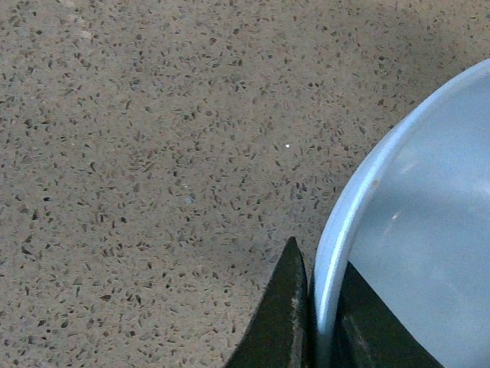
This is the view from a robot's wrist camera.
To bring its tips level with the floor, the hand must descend 2.2 in.
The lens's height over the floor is 6.2 in.
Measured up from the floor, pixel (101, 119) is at 0.0 in.
